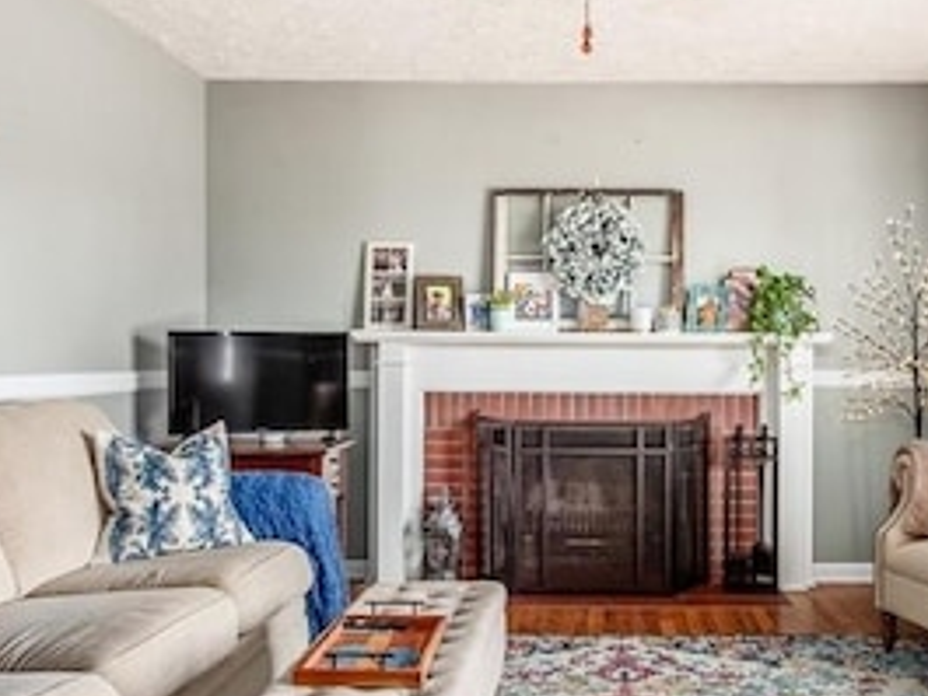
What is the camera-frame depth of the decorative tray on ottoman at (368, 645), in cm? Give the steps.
Edges: (303, 655), (435, 655)
Actual size parallel to the image plane ≈ 30.8 cm
Size in the image = 435 − 303 = 132 px
Focal length ≈ 940 px
Depth = focal length × actual size / size in the image = 940 × 30.8 / 132 = 219.3 cm
